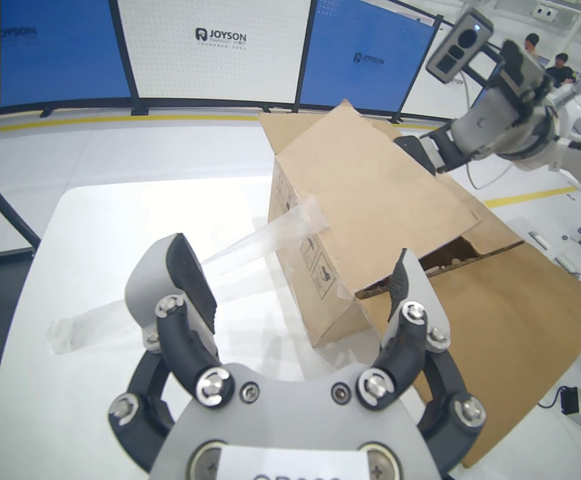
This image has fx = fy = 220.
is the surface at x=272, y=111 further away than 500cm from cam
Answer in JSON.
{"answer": false}

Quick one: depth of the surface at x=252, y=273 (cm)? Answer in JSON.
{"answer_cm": 36.8}

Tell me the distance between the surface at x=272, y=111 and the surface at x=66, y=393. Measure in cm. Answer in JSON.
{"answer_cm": 253.4}

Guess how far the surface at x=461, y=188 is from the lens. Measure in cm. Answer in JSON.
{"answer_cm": 36.0}

